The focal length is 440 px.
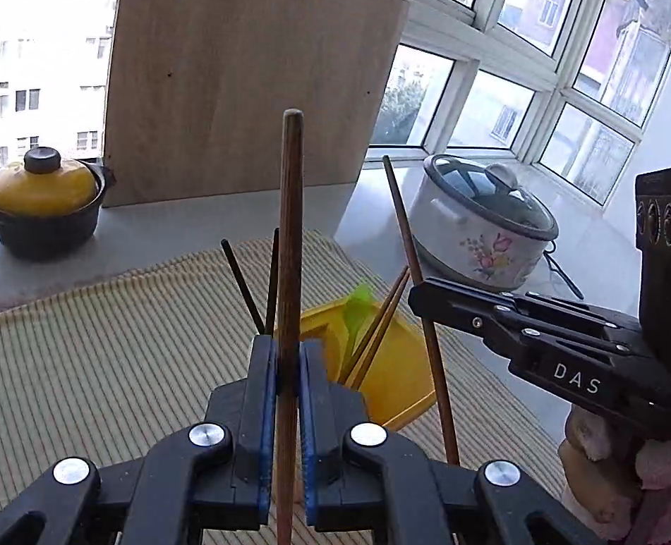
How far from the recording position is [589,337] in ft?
0.553

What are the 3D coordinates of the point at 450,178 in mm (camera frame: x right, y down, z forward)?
(203, -161, 729)

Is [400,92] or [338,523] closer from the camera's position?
[338,523]

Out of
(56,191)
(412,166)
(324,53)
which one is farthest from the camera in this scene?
(412,166)

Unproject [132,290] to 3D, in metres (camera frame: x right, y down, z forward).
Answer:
(-0.238, 0.023, 0.474)

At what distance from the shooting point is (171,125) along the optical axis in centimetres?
58.4

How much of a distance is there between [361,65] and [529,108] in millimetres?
1257

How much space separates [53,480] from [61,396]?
35.3 centimetres

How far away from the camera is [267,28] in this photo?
23.23 inches

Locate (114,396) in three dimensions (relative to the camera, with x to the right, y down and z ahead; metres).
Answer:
(-0.205, 0.122, 0.362)

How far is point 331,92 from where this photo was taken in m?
0.757

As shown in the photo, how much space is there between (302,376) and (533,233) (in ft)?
2.098

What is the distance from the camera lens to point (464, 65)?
3.639ft

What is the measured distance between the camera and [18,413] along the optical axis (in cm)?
30.1

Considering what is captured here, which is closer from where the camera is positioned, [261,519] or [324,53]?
[261,519]

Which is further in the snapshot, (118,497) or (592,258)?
(592,258)

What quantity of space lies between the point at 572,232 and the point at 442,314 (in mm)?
1286

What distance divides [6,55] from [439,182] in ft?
2.292

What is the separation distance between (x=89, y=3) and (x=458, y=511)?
0.688m

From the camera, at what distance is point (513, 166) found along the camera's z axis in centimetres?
165.7

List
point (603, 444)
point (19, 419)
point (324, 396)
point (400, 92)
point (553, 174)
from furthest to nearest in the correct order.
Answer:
point (553, 174) > point (400, 92) > point (19, 419) > point (603, 444) > point (324, 396)

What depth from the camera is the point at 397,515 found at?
63 millimetres

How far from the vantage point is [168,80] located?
0.539 meters
